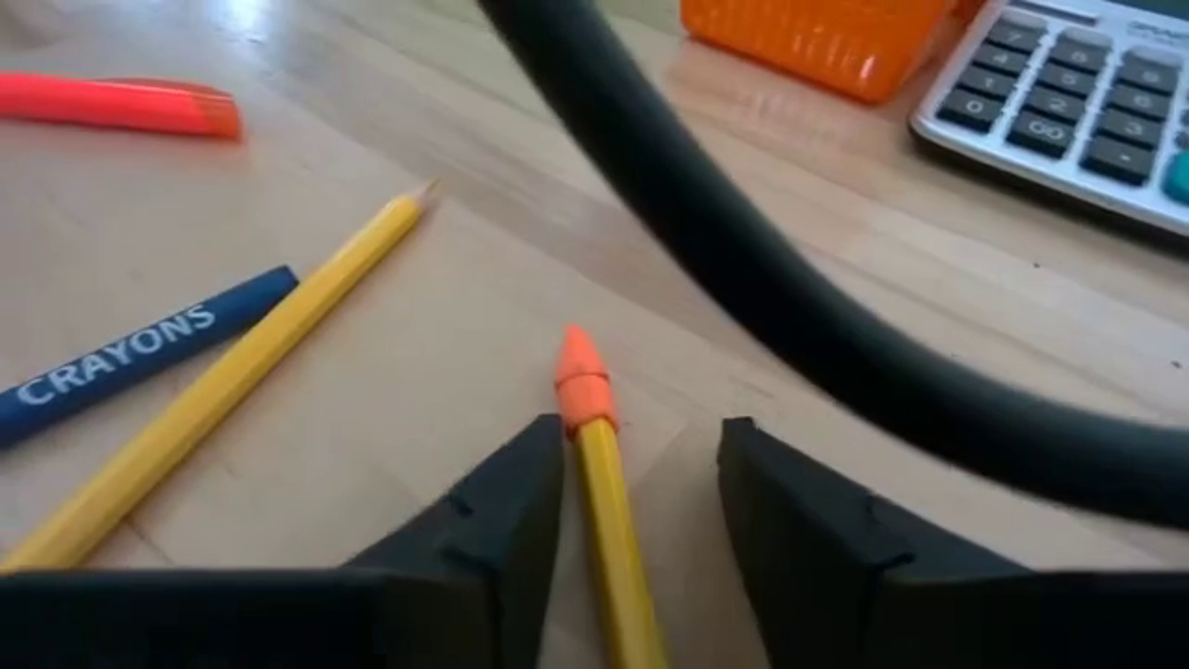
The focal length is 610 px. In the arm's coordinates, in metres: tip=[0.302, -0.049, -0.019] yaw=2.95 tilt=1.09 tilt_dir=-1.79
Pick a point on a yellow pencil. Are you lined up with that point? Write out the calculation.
Yellow pencil: pixel (604, 493)
Going straight down, the gripper lands at: (643, 459)
Gap right in the image ≈ -0.008 m
Gap up in the image ≈ -0.011 m
Image right, in the arm's axes = (cos(yaw), sin(yaw)) = (cos(2.95), sin(2.95)) = (-0.982, 0.190)
Image up, in the arm's axes = (-sin(yaw), cos(yaw)) = (-0.190, -0.982)
Move = gap right × image right + gap up × image up = -0.008 × (-0.982, 0.190) + (-0.011) × (-0.190, -0.982) = (0.010, 0.009) m
Target = tip + move = (0.302, -0.049) + (0.010, 0.009) = (0.312, -0.040) m
Distance to move = √(0.010² + 0.009²) = 0.013 m
Lined up (within 0.02 m)? 0.013 < 0.02, so yes
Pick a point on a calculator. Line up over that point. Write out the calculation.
Calculator: pixel (1067, 103)
Going straight down, the gripper lands at: (643, 459)
Gap right in the image ≈ 0.143 m
Gap up in the image ≈ 0.128 m
Image right, in the arm's axes = (cos(yaw), sin(yaw)) = (cos(2.95), sin(2.95)) = (-0.982, 0.190)
Image up, in the arm's axes = (-sin(yaw), cos(yaw)) = (-0.190, -0.982)
Move = gap right × image right + gap up × image up = 0.143 × (-0.982, 0.190) + 0.128 × (-0.190, -0.982) = (-0.165, -0.099) m
Target = tip + move = (0.302, -0.049) + (-0.165, -0.099) = (0.137, -0.148) m
Distance to move = √((-0.165)² + (-0.099)²) = 0.192 m
Lined up before moving (within 0.02 m)? 0.192 ≥ 0.02, so no
